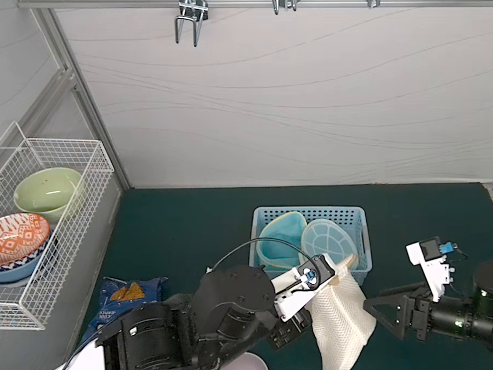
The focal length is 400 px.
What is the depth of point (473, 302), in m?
0.523
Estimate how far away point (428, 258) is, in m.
0.591
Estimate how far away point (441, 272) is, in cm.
59.1
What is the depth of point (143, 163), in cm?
119.0
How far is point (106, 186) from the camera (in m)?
0.796
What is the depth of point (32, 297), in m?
0.574
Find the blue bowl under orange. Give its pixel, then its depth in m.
(25, 268), 0.586 m
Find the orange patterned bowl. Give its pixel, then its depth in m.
(26, 233), 0.659 m
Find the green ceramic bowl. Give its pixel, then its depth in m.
(49, 192), 0.752 m
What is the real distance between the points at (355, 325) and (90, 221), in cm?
51.8
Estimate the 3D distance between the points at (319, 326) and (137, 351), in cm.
30.0
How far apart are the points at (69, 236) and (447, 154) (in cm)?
100.4
